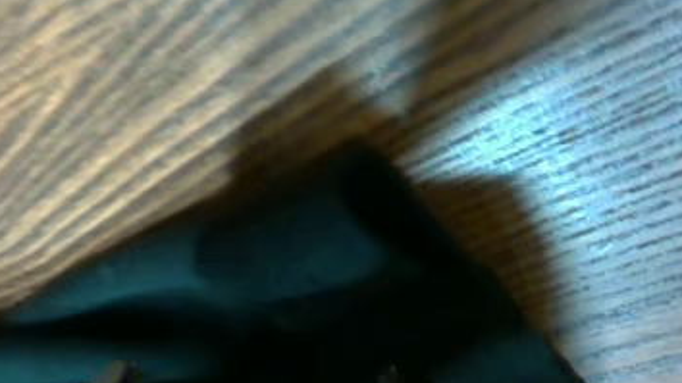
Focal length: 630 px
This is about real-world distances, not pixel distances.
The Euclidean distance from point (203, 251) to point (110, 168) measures 0.025 m.
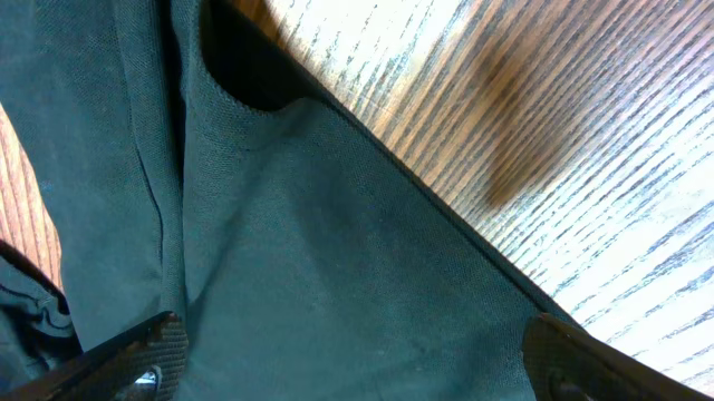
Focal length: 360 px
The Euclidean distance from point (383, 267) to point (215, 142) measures 0.080 m.
